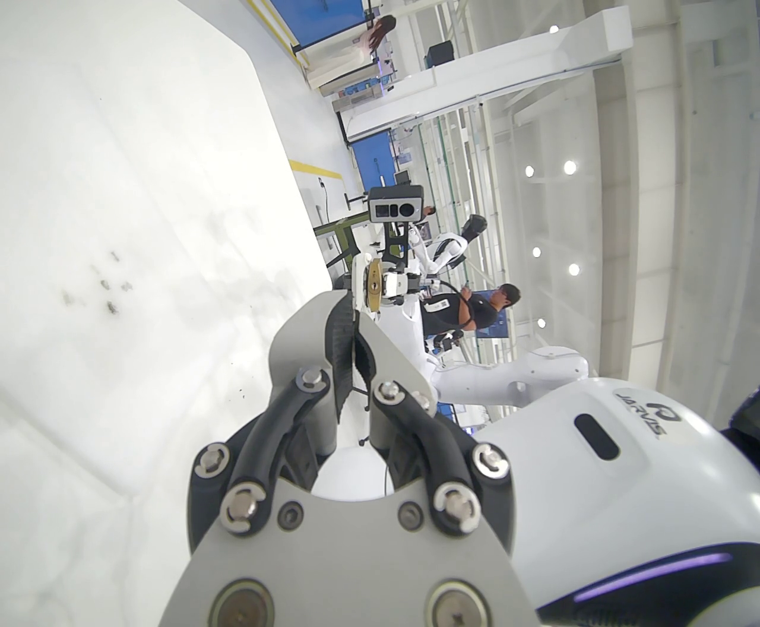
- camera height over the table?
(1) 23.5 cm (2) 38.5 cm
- 1
